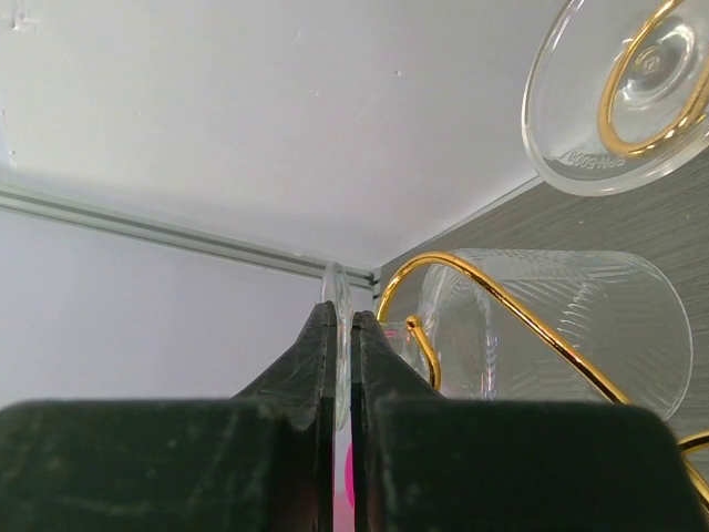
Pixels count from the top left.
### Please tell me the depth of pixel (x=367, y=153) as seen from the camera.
58cm

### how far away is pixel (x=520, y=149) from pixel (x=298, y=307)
49cm

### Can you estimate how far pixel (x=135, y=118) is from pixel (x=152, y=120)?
2cm

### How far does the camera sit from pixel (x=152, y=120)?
54cm

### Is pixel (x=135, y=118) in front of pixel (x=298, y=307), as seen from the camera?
yes

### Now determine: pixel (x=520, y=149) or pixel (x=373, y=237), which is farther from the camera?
pixel (x=373, y=237)

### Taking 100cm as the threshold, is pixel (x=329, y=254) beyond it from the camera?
no

